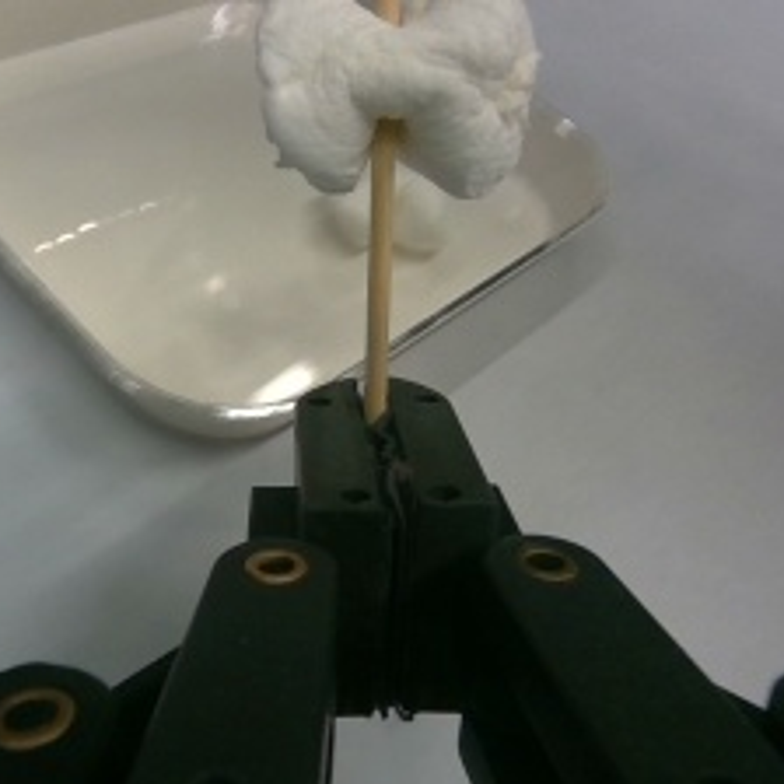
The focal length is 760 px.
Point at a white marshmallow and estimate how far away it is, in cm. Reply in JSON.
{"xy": [400, 82], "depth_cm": 10.2}
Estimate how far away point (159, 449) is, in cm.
14.9
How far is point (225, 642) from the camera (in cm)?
6.3
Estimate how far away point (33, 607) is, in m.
0.13
